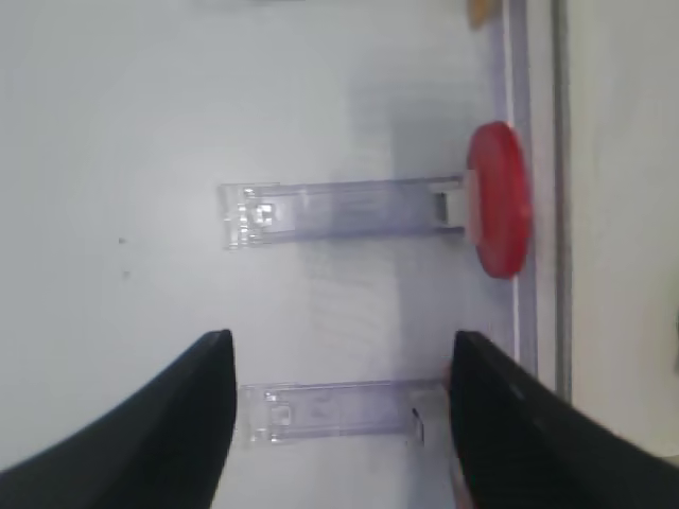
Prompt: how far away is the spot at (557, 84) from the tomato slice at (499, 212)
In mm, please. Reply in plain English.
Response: The distance is about 105 mm.

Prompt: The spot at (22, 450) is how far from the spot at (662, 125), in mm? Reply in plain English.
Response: Roughly 445 mm in a straight line.

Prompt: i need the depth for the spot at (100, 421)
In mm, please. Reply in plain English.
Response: It's 80 mm away.

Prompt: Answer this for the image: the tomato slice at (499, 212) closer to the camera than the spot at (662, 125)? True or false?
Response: True.

